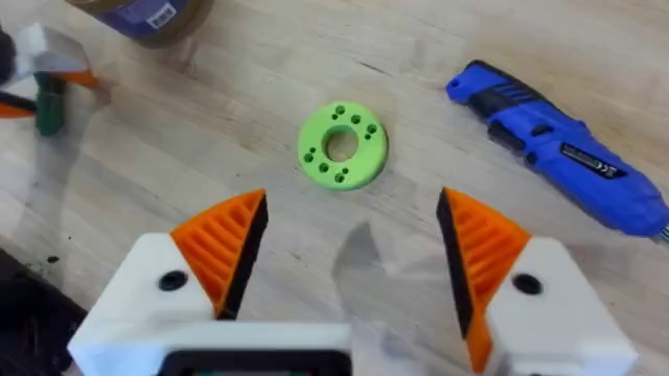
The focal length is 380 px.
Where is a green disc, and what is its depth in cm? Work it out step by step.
Pixel: (342, 116)
Edge pixels: (298, 145), (387, 145)
Apparent size = 387 - 298 = 89 px
Physical size ≈ 8.9 cm
Depth = focal length · physical size / apparent size = 380 · 8.9 / 89 = 38.0 cm
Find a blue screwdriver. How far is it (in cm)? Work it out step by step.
Pixel: (609, 188)
Edge pixels: (547, 177), (586, 127)
Apparent size = √((586 - 547)² + (177 - 127)²) = 63 px
Physical size ≈ 5.2 cm
Depth = focal length · physical size / apparent size = 380 · 5.2 / 63 = 31.4 cm
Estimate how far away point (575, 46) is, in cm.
36.2
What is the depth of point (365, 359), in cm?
35.7
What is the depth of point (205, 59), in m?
0.455
